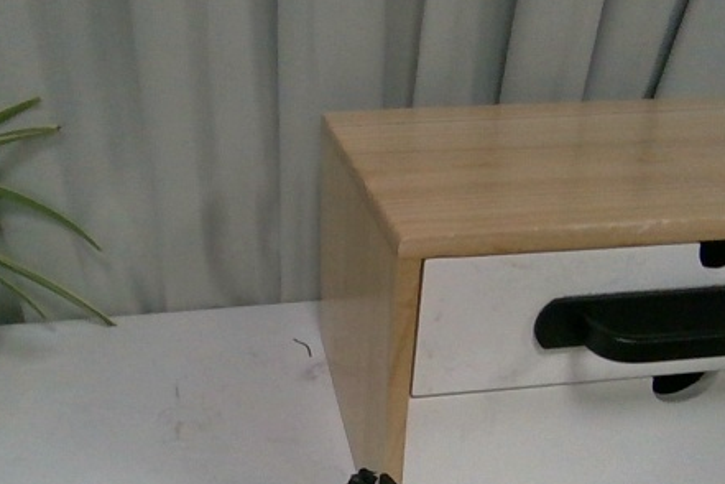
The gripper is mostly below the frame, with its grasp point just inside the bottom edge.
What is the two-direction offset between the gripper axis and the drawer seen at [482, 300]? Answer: right: 3.3 in, then down: 3.0 in
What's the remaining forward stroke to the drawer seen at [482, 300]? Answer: 8.1 in
